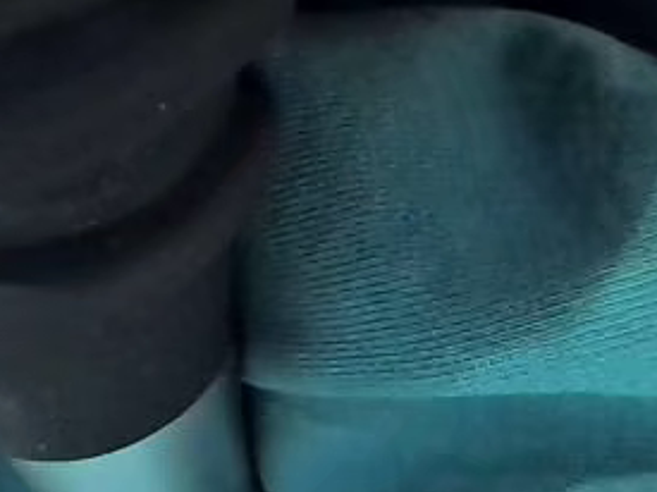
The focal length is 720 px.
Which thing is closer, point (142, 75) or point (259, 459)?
point (142, 75)

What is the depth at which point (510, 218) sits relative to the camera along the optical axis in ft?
0.21

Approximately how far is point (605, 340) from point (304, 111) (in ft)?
0.11

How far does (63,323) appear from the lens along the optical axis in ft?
0.20

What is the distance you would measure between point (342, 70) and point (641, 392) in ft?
0.13

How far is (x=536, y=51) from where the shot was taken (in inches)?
2.54

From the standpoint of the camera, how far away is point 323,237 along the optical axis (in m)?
0.07

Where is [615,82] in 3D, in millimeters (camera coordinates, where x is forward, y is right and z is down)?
(63, 25, -14)

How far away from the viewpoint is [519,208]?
0.06m

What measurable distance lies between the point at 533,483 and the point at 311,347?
0.03 m

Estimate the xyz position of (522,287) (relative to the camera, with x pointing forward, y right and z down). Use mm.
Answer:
(64, 17, 4)

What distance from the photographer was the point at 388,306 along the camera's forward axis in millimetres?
66

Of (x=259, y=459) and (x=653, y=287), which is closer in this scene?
(x=653, y=287)

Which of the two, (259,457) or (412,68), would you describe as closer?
(412,68)

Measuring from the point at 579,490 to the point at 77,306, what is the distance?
0.177 feet

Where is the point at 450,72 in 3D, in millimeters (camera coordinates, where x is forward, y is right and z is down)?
(65, 11, -16)

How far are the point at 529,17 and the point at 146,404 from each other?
50 mm

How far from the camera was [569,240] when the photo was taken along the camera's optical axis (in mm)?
63

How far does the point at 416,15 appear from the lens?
0.07 metres

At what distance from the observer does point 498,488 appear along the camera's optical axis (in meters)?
0.08

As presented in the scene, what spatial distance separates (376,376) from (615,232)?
2.5 cm
